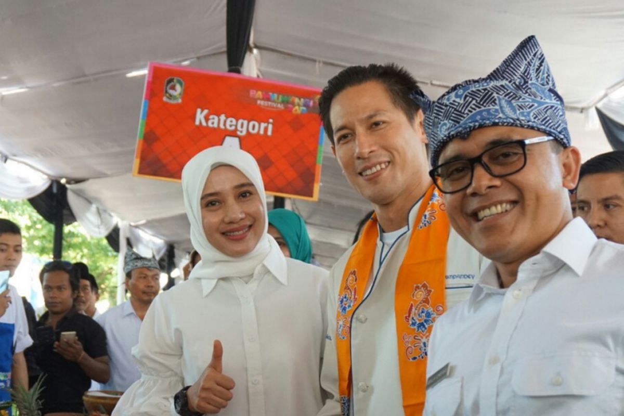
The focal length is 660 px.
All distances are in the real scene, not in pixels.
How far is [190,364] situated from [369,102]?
1.08 metres

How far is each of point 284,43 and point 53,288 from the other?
2.95 meters

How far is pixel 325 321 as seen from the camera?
239cm

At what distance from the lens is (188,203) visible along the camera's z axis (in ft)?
8.23

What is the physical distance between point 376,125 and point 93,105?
5998 mm

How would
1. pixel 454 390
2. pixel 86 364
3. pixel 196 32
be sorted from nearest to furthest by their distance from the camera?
pixel 454 390 → pixel 86 364 → pixel 196 32

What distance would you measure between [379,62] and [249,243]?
390 cm

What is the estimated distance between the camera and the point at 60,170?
10133 millimetres

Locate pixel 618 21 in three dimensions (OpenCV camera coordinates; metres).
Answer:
(2.14, -1.30, 4.59)

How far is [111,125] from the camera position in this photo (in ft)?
26.0

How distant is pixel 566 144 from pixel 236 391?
4.51ft

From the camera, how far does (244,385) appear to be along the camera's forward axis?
2.22 meters

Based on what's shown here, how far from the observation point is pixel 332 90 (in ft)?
7.16

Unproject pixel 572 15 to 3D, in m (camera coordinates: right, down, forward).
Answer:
(1.82, -1.34, 4.58)

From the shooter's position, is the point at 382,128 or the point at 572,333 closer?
the point at 572,333

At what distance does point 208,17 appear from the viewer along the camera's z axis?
572 cm

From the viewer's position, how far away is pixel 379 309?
6.34 ft

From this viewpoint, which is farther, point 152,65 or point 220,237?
point 152,65

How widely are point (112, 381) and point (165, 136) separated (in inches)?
66.7

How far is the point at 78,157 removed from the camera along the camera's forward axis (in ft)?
30.7

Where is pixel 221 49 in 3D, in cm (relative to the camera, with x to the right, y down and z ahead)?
(-88, -154, 638)

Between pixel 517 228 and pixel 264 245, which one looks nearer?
pixel 517 228

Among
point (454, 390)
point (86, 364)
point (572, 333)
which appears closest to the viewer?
point (572, 333)
